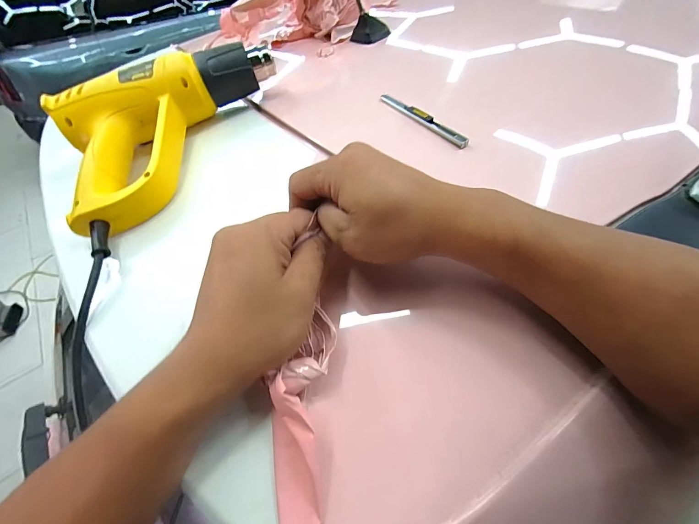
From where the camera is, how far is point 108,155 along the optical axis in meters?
0.332

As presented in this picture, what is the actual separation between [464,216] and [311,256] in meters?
0.095

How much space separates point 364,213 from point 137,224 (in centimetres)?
25.6

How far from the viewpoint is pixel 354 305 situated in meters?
0.239

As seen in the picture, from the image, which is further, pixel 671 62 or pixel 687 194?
pixel 671 62

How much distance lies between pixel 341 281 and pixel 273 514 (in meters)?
0.150

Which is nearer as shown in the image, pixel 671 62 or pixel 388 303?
pixel 388 303

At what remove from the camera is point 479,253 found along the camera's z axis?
19.3 cm

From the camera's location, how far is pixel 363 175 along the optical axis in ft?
0.603

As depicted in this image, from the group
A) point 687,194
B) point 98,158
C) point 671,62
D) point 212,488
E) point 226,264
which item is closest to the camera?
point 226,264

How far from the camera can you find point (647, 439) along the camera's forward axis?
205 mm

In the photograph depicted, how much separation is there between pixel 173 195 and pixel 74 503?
0.863ft

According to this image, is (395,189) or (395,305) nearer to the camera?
(395,189)

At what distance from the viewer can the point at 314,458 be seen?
177 mm

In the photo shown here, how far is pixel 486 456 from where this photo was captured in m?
0.195

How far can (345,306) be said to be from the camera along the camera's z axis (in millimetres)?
238

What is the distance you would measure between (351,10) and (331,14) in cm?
4.0

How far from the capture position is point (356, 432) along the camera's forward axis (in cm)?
20.1

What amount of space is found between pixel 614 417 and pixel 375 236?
19.1 cm

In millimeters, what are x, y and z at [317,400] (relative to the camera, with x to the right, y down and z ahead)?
(-21, 91, 209)

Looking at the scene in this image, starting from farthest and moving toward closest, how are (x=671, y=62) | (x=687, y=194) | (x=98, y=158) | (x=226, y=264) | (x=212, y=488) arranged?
(x=671, y=62) → (x=98, y=158) → (x=687, y=194) → (x=212, y=488) → (x=226, y=264)

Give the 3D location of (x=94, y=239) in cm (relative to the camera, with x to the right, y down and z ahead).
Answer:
(-23.5, -2.0, 29.4)

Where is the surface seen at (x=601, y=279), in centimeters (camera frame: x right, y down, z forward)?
(13.5, 0.9, 17.0)
